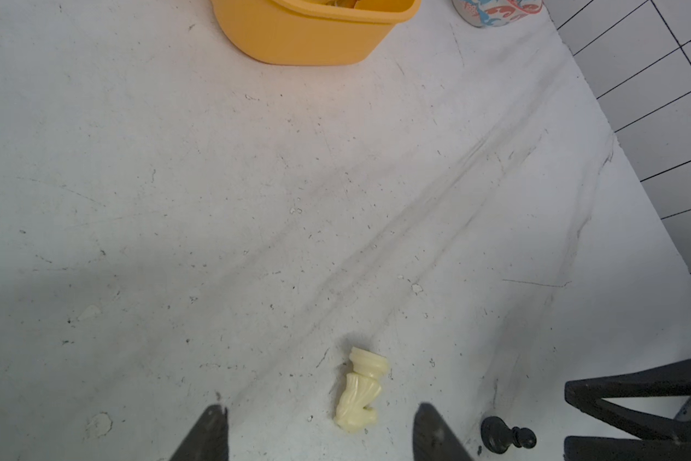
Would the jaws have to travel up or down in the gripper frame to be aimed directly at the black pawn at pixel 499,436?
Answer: down
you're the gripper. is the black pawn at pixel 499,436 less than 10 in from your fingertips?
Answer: yep
